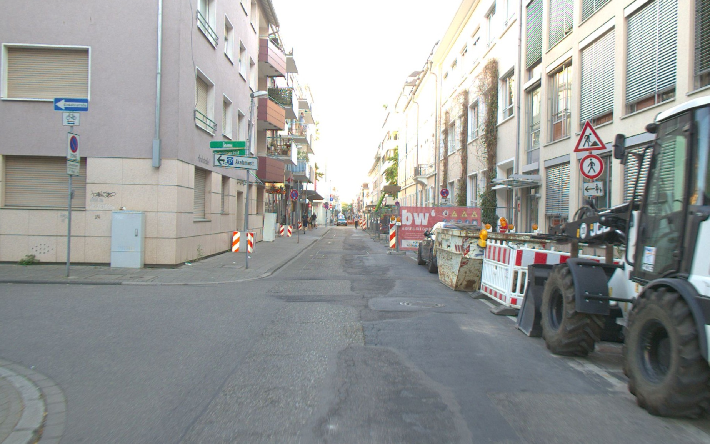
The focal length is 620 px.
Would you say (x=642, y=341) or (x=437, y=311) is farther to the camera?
(x=437, y=311)

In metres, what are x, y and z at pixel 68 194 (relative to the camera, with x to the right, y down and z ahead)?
(-7.68, -0.71, 16.72)

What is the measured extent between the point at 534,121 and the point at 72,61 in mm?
16694

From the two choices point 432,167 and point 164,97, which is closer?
point 164,97

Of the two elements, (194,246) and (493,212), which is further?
(493,212)

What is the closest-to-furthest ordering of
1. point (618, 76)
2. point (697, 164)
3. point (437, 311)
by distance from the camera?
point (697, 164), point (437, 311), point (618, 76)

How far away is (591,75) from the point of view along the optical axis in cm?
1820

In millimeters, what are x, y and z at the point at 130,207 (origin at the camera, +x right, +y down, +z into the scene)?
(-5970, -379, 16536)

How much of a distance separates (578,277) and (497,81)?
23.8 metres

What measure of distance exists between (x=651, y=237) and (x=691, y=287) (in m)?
1.12

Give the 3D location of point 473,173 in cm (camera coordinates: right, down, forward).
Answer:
(676, -262, 3531)

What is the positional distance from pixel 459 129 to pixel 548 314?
111 feet

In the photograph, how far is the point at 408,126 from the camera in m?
70.5

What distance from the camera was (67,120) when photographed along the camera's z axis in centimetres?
1448

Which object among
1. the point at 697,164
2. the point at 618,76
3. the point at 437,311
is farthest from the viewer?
the point at 618,76

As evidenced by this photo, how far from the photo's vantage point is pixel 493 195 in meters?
29.4

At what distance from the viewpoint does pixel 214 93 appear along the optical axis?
2093 cm

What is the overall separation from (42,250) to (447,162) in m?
31.6

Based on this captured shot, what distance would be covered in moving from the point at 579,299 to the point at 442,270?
8.27m

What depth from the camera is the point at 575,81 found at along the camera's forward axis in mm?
19212

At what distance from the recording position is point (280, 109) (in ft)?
108

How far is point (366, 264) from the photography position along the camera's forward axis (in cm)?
1939

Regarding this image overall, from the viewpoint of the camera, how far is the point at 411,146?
6885cm
